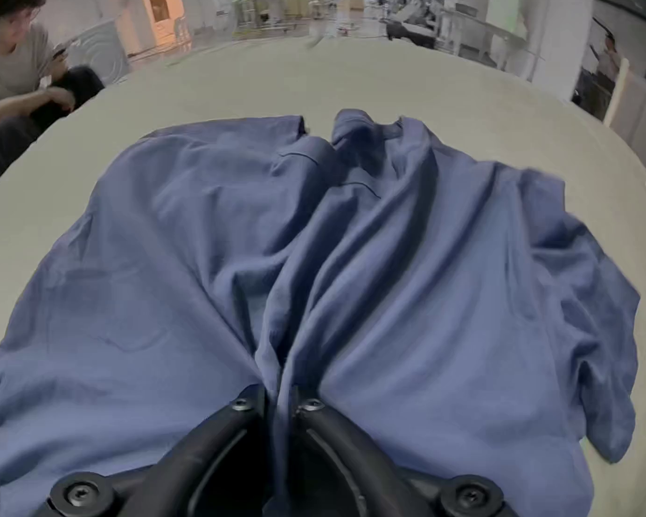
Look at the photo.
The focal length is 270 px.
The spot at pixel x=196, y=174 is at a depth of 15.7 cm.
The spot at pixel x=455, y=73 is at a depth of 44.4 cm.
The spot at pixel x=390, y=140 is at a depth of 18.9 cm.
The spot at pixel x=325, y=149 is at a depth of 15.8 cm.
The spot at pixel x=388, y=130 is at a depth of 19.3 cm.
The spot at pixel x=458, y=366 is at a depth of 11.1 cm.
